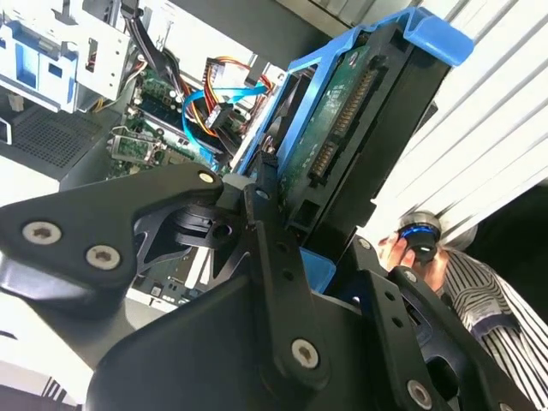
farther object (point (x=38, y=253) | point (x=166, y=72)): point (x=166, y=72)
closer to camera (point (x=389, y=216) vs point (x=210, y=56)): point (x=210, y=56)
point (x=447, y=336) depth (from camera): 10 cm
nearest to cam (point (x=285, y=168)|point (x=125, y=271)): point (x=125, y=271)
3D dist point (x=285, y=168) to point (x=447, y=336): 8 cm
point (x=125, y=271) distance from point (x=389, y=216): 53 cm
